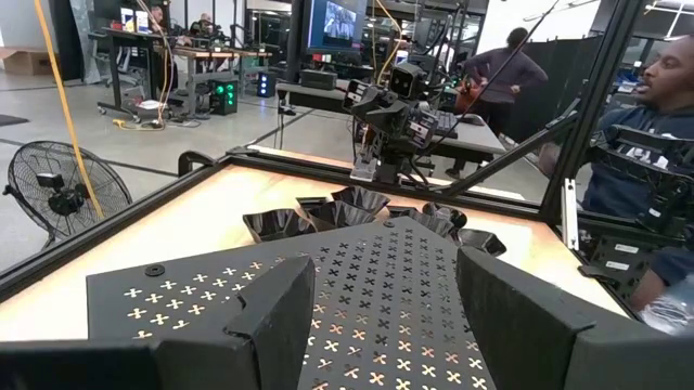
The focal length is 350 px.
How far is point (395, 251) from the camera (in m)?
0.26
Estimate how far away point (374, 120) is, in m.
0.57
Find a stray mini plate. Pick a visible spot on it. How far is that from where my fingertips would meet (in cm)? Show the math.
Where the fingertips would meet: at (382, 259), depth: about 11.0 cm
Stray mini plate: at (273, 225), depth: about 53.1 cm
Forward = object depth - fingertip depth = 53.1 - 11.0 = 42.1 cm
Right of the fingertips: about -12.5 cm
Down from the fingertips: about 2.3 cm
Total distance = sqrt(forward^2 + right^2 + down^2) = sqrt(42.1^2 + (-12.5)^2 + 2.3^2) = 44.0 cm
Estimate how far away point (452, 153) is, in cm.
104.5
